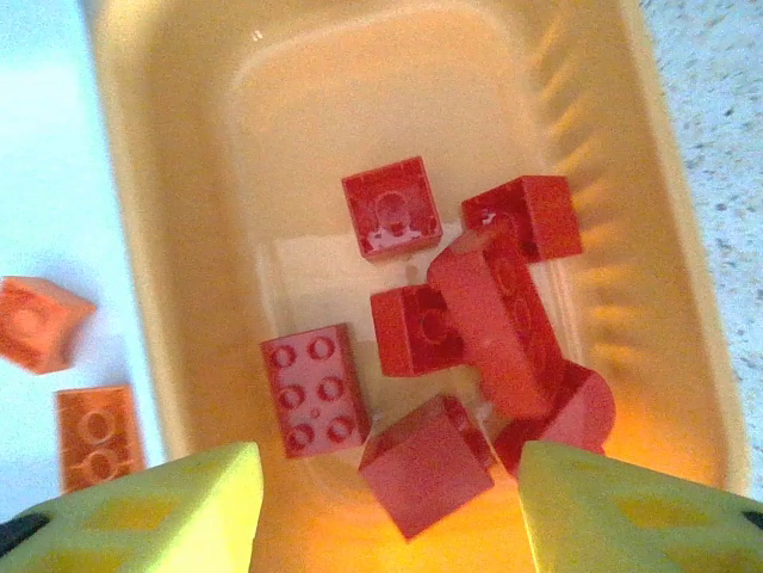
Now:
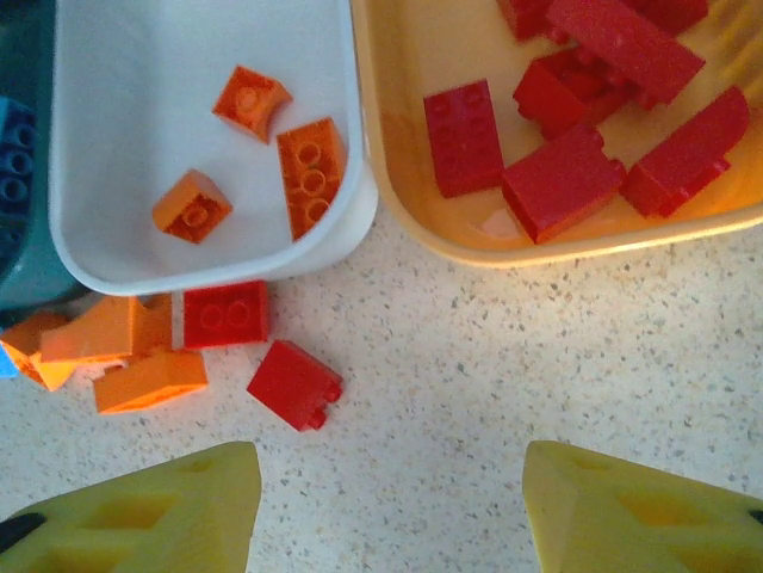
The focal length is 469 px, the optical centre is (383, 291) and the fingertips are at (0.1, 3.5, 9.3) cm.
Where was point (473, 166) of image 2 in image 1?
[329, 443]
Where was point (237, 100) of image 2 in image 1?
[12, 322]
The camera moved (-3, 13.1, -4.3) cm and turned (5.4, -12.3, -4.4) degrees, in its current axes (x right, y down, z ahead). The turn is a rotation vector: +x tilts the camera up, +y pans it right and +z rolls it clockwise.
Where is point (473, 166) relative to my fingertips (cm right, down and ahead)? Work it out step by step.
Same point in image 1: (329, 443)
Lens distortion: small
Without the rotation = (329, 443) rotated by (-5.4, 12.3, 4.4) degrees = (416, 492)
Parallax in y = 492 - 166 = 326 px
Pixels from centre = 492 - 291 = 201 px
Depth = (focal length × move down - pixels from centre × move ahead) / parallax = (469 × 13.1 - 201 × (-4.3)) / 326 = (6143.9 - (-864.3)) / 326 = 7008.2 / 326 = 21.5 cm
Right of the camera = (x - centre x) × depth / focal length = (473 - 383) × 21.5 / 469 = 4.1 cm
Down from the camera = (y - centre y) × depth / focal length = (166 - 291) × 21.5 / 469 = -5.7 cm
Offset = (right, down, depth) - fingertips = (4.1, -5.7, 21.5) - (0.1, 3.5, 9.3) = (4.0, -9.2, 12.2) cm
Between the fingers? no
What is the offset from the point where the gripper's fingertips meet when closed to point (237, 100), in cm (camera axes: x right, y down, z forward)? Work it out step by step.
Same point in image 1: (12, 322)
Lens distortion: small
Without the rotation = (12, 322) rotated by (-5.4, 12.3, 4.4) degrees = (149, 338)
Parallax in y = 338 - 100 = 238 px
Pixels from centre = 338 - 291 = 47 px
Depth = (focal length × move down - pixels from centre × move ahead) / parallax = (469 × 13.1 - 47 × (-4.3)) / 238 = (6143.9 - (-202.1)) / 238 = 6346 / 238 = 26.7 cm
Right of the camera = (x - centre x) × depth / focal length = (237 - 383) × 26.7 / 469 = -8.3 cm
Down from the camera = (y - centre y) × depth / focal length = (100 - 291) × 26.7 / 469 = -10.9 cm
Offset = (right, down, depth) - fingertips = (-8.3, -10.9, 26.7) - (0.1, 3.5, 9.3) = (-8.4, -14.4, 17.4) cm
Between the fingers? no
